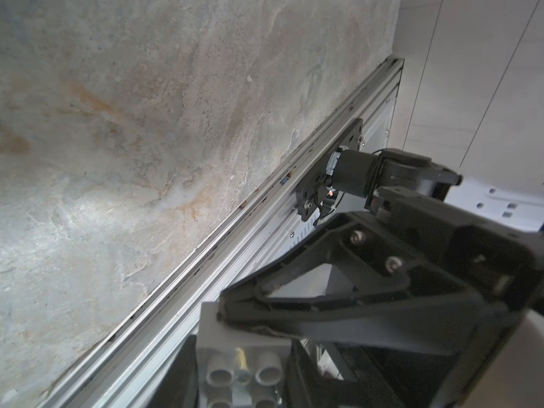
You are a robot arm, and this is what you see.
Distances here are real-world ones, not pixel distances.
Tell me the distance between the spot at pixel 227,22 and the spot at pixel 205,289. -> 222 mm
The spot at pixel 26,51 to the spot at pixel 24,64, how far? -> 5 mm
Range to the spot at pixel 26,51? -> 91 mm
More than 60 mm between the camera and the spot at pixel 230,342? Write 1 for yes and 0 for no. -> 1
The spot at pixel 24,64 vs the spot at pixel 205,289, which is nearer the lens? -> The spot at pixel 24,64
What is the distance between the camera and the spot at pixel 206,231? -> 215 mm
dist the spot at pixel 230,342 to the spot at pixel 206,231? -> 150 mm
